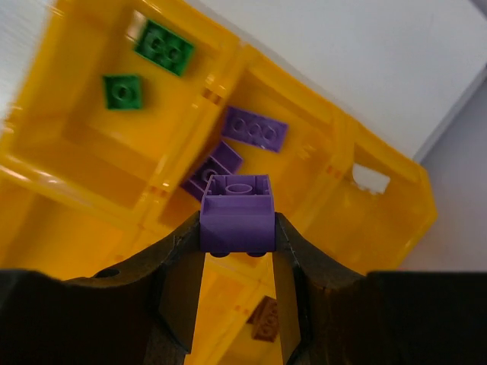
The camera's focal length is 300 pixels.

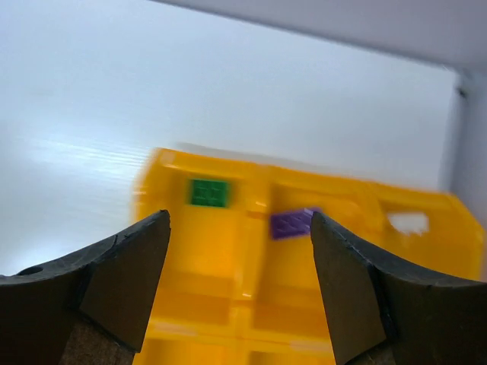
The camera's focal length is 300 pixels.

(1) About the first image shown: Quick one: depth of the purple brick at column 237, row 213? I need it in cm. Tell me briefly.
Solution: Somewhere near 12.8 cm.
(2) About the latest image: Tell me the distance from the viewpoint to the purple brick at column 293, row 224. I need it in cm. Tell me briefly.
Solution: I'd estimate 35.2 cm.
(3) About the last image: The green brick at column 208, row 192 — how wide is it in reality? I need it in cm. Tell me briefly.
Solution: Just about 3.1 cm.
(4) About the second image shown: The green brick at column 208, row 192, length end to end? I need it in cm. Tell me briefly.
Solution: It's about 4.6 cm long.
